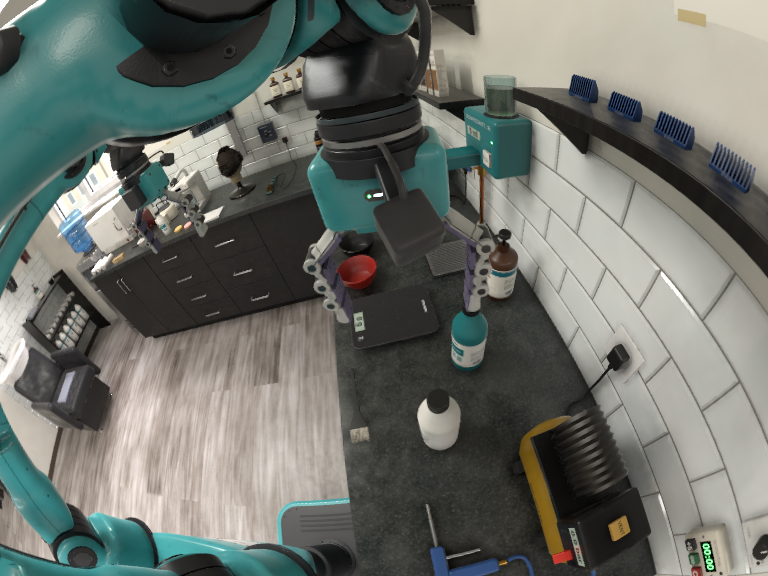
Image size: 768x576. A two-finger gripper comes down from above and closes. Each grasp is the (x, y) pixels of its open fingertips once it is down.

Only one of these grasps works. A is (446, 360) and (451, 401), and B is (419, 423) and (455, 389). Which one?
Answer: B

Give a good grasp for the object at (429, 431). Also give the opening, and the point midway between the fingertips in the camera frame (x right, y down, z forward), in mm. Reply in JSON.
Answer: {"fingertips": [[416, 422], [463, 413]], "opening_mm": 73, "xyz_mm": [84, 196, 412]}

